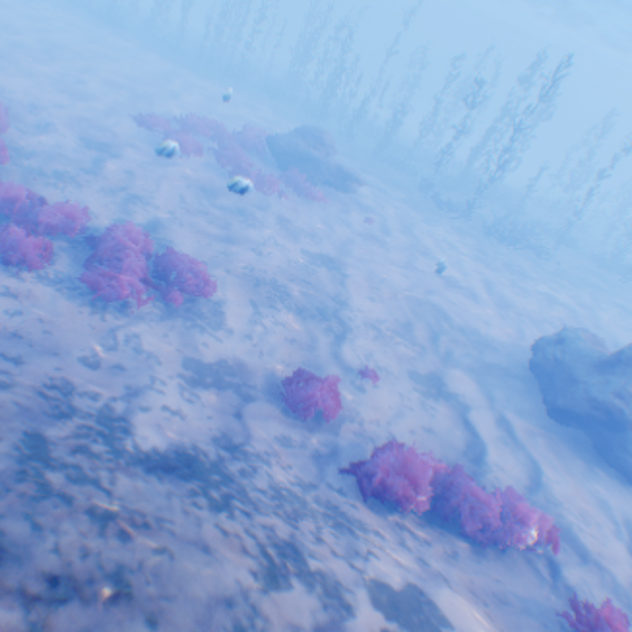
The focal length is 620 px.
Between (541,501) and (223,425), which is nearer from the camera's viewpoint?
(223,425)

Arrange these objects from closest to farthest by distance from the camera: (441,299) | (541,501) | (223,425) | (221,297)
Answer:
(223,425)
(541,501)
(221,297)
(441,299)

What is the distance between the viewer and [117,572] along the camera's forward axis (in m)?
4.74

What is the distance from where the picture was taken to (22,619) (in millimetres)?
4070

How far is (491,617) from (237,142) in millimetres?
19994

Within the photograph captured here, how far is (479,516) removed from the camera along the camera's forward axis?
9.71 m

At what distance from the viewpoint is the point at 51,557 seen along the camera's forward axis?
454cm

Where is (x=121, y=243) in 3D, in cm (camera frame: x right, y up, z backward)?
(-399, 151, -1232)

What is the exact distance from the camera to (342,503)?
28.3 ft

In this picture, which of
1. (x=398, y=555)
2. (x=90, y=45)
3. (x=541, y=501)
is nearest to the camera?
(x=398, y=555)

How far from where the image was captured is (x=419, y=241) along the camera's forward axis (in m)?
23.2

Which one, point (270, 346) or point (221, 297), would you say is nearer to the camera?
point (270, 346)

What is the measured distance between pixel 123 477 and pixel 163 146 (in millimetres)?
11218

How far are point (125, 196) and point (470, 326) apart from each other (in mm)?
10016

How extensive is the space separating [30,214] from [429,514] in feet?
31.4

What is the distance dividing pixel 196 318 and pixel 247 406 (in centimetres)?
258

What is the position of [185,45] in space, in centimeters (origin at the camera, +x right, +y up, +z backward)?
(-946, 1948, -4274)

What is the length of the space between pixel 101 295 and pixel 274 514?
6031 millimetres

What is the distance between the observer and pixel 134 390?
28.9 ft

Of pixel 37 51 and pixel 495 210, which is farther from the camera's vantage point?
pixel 495 210

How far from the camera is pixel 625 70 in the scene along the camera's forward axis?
235ft

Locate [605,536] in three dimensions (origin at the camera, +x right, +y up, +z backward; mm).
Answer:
(4936, -3732, -11310)

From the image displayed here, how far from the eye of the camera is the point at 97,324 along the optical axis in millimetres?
10373
